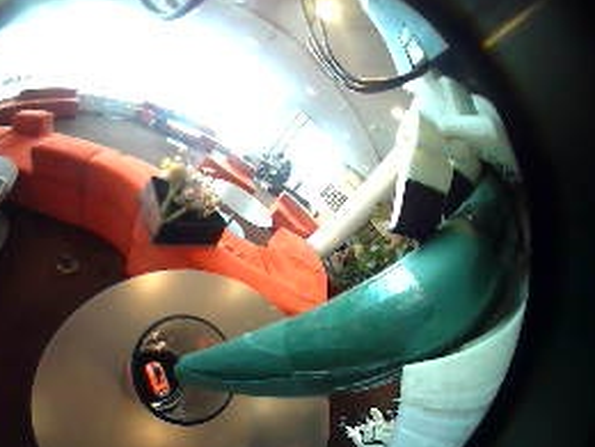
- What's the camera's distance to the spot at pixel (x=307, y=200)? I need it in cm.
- About 607 cm.
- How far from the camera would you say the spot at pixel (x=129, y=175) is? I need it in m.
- About 0.65 m.
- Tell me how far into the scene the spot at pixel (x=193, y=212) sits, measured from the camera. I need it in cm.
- About 84 cm.
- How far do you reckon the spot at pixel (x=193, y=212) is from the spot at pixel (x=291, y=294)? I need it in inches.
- About 31 in.
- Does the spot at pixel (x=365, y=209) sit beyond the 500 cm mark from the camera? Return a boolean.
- False
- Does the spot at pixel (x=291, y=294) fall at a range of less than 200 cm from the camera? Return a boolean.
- True
